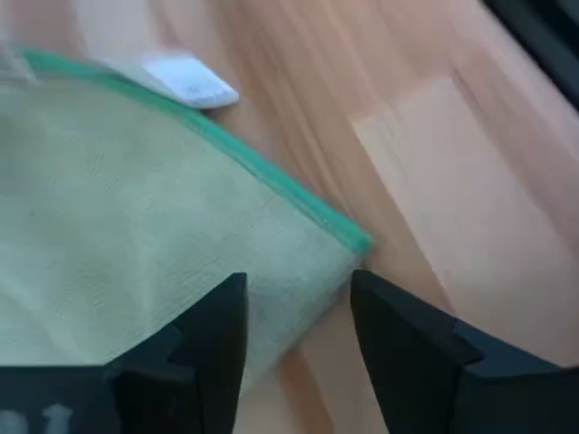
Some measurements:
Pixel [212, 111] — depth?
(1) 21.7 centimetres
(2) 14.9 centimetres
(3) 31.7 centimetres
2

Quick one: depth of pixel [227, 293]?
(1) 16.7 centimetres
(2) 8.8 centimetres
(3) 4.6 centimetres
(4) 31.6 centimetres
2

Pixel [507, 45]: less than 7.3 centimetres from camera?
(1) No
(2) Yes
1

Tell me which of pixel [197, 152] and pixel [532, 270] sits nearer to the lens.
(1) pixel [197, 152]
(2) pixel [532, 270]
2

Tell me how far into the scene pixel [399, 192] sits, measured from the camera.
(1) 12.1 centimetres
(2) 23.5 centimetres
1

Camera-to-pixel [161, 308] range?
(1) 12.7 centimetres
(2) 22.1 centimetres
(3) 7.3 centimetres
1

Distance from pixel [399, 192] to pixel [161, 308]?
(1) 1.5 centimetres
(2) 4.8 centimetres
(3) 8.5 centimetres
(4) 2.7 centimetres
3

What's the 3D distance pixel [507, 45] to pixel [532, 270]?
(1) 6.9 centimetres
(2) 3.5 centimetres
(3) 1.8 centimetres
1

